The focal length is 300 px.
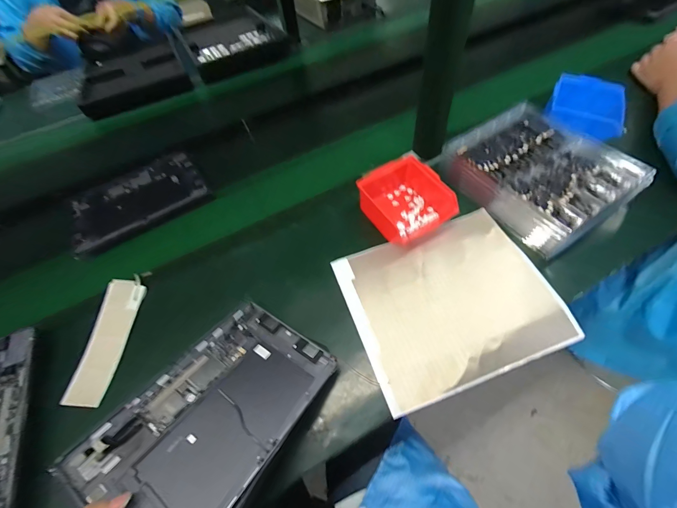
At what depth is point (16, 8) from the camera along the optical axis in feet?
3.778

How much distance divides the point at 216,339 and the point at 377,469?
12.10 inches

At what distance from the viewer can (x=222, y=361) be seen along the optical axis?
381mm

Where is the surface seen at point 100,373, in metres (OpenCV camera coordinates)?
(-0.343, 0.173, 0.432)

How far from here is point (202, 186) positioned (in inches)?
23.83

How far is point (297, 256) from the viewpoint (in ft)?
1.850

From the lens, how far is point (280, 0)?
89.5cm

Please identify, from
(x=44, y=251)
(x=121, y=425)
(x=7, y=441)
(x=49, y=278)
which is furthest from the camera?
(x=44, y=251)

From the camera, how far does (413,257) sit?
0.537 m

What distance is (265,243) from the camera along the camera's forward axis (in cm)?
54.0

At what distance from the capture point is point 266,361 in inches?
15.40

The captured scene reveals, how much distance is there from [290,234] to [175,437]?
0.346m

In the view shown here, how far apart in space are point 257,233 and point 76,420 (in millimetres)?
360

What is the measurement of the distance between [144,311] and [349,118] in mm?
929

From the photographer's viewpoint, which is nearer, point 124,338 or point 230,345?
point 230,345

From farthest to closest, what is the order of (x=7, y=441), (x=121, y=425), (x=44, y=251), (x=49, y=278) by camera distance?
(x=44, y=251) > (x=49, y=278) > (x=7, y=441) > (x=121, y=425)

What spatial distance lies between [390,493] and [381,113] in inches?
43.87

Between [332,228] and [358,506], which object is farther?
[332,228]

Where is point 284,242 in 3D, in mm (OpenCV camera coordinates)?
(-100, -22, 556)

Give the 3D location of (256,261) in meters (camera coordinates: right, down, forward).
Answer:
(-0.146, 0.014, 0.531)

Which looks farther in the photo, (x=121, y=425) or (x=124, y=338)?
(x=124, y=338)

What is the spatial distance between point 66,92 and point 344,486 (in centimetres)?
135.0

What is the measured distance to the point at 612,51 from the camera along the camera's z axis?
1.918 ft
